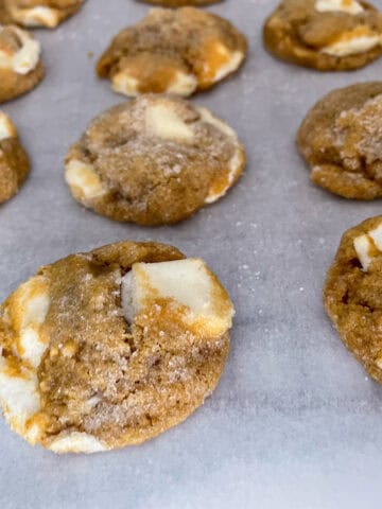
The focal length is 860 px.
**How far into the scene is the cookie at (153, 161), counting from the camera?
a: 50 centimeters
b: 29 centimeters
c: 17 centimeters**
b

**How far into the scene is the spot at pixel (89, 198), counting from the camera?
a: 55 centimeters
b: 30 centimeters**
b

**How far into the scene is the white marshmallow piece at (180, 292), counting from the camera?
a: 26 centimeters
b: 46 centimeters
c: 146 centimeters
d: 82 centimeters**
a

